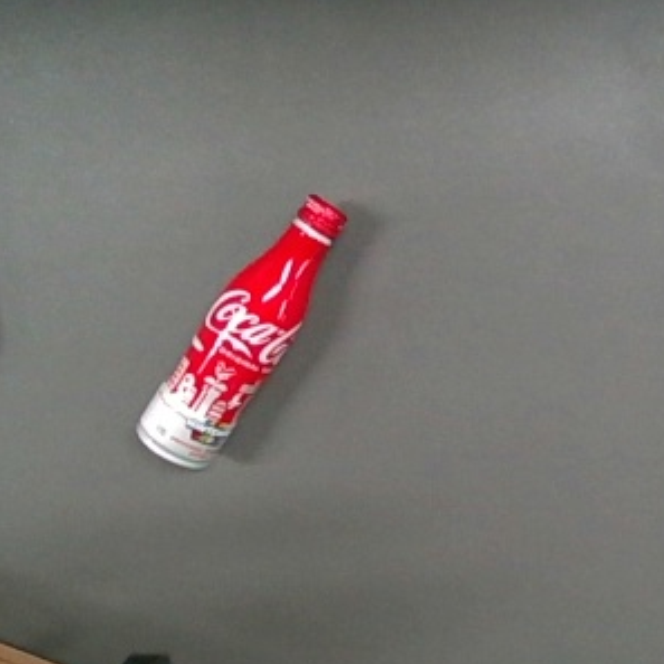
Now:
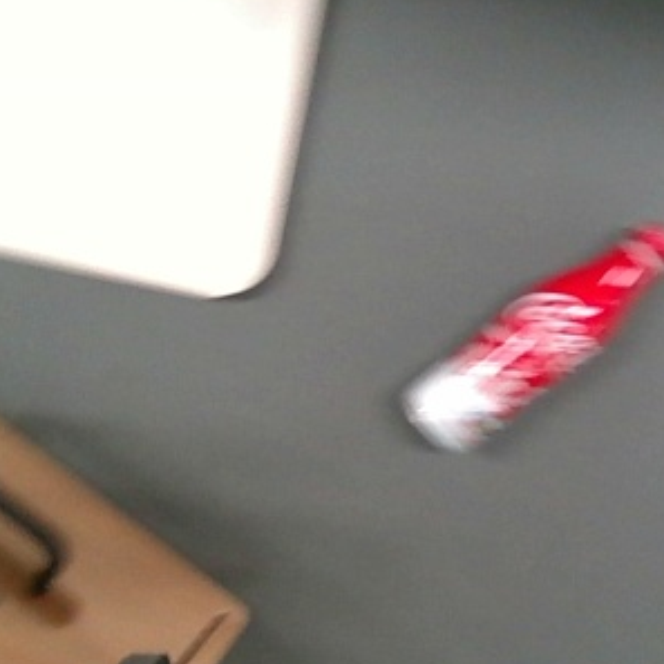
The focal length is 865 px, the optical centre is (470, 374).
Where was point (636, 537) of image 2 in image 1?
[407, 500]
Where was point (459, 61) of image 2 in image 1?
[88, 94]
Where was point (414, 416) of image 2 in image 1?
[159, 444]
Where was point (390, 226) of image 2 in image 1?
[76, 270]
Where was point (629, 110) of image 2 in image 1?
[264, 93]
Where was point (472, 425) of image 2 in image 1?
[203, 438]
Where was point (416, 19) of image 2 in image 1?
[35, 65]
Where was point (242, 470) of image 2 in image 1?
[17, 539]
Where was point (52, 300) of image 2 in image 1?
out of view
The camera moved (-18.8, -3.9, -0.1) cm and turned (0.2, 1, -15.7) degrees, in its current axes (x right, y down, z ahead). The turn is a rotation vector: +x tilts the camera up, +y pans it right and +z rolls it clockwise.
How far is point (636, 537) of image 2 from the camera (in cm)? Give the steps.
Same point in image 1: (407, 500)
Lens distortion: small
Without the rotation = (407, 500) rotated by (-0.2, -1, 15.7) degrees = (360, 479)
Disparity in x = 360 − 636 = -276 px
Pixels from centre = 360 − 470 = -110 px
Depth = (focal length × move right − pixels from centre × move ahead) ÷ disparity = (865 × (-18.8) − (-110) × (-0.1)) ÷ (-276) = (-16262 − 11) ÷ (-276) = -16273 ÷ (-276) = 59.0 cm
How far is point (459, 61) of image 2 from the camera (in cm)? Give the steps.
Same point in image 1: (88, 94)
Lens distortion: small
Without the rotation = (88, 94) rotated by (-0.2, -1, 15.7) degrees = (161, 0)
Disparity in x = 161 − 459 = -298 px
Pixels from centre = 161 − 470 = -309 px
Depth = (focal length × move right − pixels from centre × move ahead) ÷ disparity = (865 × (-18.8) − (-309) × (-0.1)) ÷ (-298) = (-16262 − 30.9) ÷ (-298) = -16292.9 ÷ (-298) = 54.7 cm
